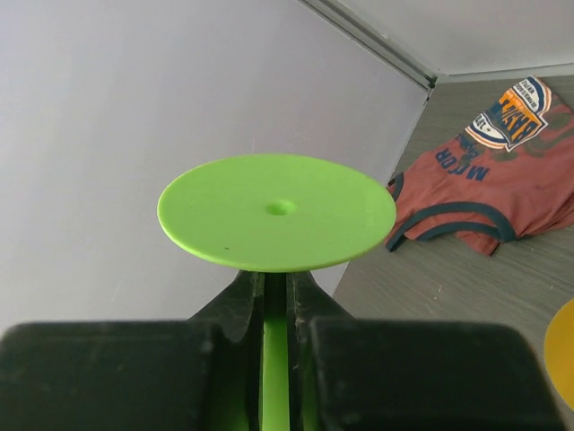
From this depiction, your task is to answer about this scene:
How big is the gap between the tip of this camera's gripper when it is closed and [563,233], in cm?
47.2

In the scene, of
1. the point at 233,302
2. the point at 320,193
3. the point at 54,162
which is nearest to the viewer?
the point at 233,302

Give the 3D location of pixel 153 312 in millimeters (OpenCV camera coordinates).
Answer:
(-276, 198, 754)

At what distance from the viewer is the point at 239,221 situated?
10.6cm

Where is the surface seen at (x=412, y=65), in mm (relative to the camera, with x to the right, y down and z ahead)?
(280, -330, 753)

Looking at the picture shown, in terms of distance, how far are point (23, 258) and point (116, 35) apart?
431 mm

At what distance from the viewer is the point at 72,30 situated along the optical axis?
1.846 ft

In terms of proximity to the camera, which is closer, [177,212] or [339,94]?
[177,212]

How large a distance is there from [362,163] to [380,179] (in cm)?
6.4

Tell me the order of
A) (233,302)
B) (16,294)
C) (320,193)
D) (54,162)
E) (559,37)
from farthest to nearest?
(16,294), (54,162), (559,37), (320,193), (233,302)

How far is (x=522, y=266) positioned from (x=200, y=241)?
0.524 m

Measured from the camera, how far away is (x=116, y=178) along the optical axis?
0.650 meters

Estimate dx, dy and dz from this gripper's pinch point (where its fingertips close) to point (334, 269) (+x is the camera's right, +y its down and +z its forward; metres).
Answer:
(0.123, 0.099, 0.671)

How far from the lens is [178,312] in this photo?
773 mm

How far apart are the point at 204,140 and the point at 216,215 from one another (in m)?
0.607

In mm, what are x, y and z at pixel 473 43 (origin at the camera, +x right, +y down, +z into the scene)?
(323, -298, 590)

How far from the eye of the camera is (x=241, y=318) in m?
0.081

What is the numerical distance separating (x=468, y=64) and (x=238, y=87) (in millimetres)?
439

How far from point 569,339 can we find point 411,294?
452 millimetres

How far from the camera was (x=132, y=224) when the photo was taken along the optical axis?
0.685 m

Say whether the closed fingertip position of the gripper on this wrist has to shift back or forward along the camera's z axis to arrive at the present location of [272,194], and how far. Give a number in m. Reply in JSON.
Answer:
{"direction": "back", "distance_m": 0.030}

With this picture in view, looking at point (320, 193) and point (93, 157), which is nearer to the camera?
point (320, 193)

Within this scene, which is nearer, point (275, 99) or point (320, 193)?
point (320, 193)

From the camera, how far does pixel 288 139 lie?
0.735 m

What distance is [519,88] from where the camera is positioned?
0.543 metres

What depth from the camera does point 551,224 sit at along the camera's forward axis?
45.3 cm

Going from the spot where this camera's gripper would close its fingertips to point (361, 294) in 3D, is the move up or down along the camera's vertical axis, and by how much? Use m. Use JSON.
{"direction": "down", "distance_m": 0.139}
